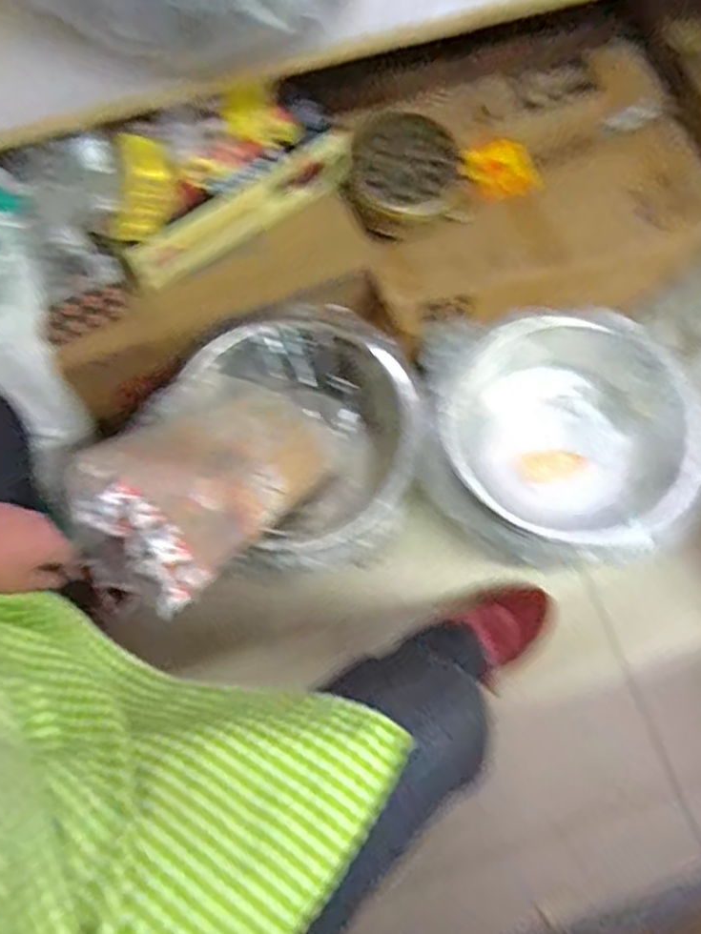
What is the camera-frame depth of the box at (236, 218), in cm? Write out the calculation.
Edges: (132, 276), (350, 146)
Real size parallel to the image plane: about 30.5 cm
Size in the image = sqrt((350 - 132)^2 + (276 - 146)^2) = 254 px
Focal length: about 670 px
Distance = focal length * real size / size in the image = 670 * 30.5 / 254 = 80.5 cm
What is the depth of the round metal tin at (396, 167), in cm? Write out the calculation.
Edges: (401, 110), (401, 239)
Real size parallel to the image plane: about 16.6 cm
Size in the image = 239 - 110 = 129 px
Distance = focal length * real size / size in the image = 670 * 16.6 / 129 = 86.2 cm
